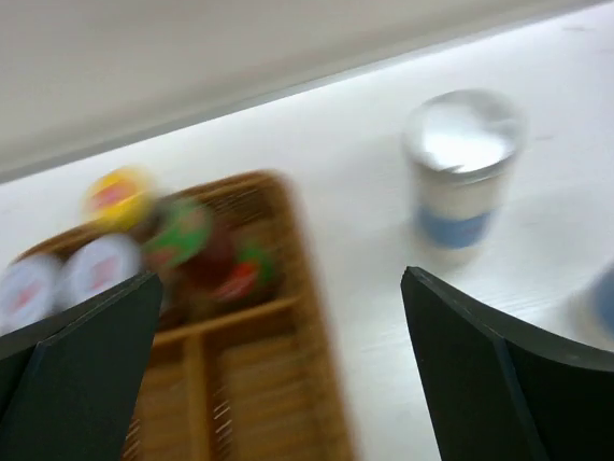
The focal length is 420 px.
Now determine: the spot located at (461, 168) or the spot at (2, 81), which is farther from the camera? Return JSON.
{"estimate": "spot at (2, 81)"}

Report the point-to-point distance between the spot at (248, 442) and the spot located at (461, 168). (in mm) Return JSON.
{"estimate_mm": 258}

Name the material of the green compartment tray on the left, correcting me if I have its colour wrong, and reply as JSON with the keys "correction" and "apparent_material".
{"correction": "the tray is brown, not green", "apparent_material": "wood"}

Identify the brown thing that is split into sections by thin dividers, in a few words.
A wooden compartment tray

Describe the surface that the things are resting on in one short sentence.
They are resting on a plain white surface.

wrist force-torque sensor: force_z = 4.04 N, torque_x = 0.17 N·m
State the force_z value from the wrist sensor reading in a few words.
4.04 N

